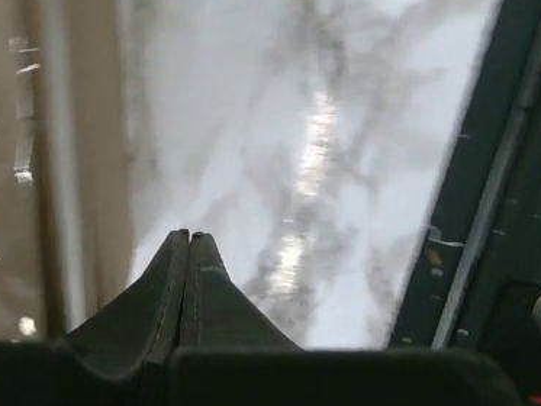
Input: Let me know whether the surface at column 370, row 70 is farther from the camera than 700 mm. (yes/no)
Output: no
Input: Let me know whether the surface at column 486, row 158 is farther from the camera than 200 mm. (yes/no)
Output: yes
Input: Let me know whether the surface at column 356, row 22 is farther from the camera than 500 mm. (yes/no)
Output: no
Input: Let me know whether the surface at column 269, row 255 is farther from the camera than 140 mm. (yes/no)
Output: yes
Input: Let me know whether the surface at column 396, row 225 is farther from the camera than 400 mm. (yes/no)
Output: no
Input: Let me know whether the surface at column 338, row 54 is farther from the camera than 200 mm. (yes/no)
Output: yes
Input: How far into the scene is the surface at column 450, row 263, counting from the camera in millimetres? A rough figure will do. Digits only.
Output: 314
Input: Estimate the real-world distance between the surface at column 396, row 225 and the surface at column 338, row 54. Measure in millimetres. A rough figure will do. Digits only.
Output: 94
